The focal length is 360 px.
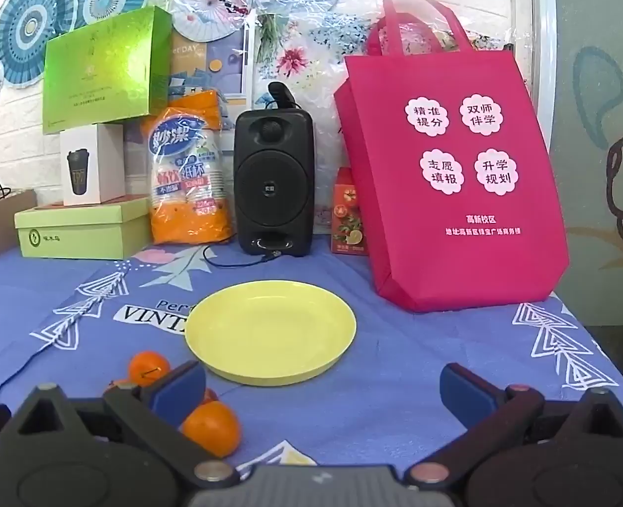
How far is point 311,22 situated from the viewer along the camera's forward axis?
0.572 metres

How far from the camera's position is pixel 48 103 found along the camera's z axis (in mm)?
561

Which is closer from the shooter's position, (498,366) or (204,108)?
(498,366)

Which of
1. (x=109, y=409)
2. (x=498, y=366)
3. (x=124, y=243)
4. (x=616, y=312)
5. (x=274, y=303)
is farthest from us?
(x=616, y=312)

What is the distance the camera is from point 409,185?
18.52 inches

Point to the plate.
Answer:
[270, 330]

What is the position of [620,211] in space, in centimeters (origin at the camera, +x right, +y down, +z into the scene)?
(71.4, -11.2, 62.7)

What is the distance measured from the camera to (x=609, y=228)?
0.643 m

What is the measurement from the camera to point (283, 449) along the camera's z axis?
0.245 metres

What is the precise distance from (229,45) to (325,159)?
285 millimetres

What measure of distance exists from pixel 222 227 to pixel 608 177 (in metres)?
0.817

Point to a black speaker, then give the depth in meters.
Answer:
(274, 180), 0.553 meters

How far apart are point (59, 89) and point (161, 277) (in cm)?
46.0

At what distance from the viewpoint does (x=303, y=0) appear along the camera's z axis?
1.827ft

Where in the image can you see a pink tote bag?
(456,155)

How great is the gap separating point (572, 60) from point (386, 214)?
55.8 centimetres

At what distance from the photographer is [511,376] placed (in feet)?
1.050

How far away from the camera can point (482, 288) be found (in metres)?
0.442

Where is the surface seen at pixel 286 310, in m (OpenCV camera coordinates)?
(-0.031, 0.069, 0.444)

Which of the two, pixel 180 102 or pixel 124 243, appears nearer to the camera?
pixel 124 243
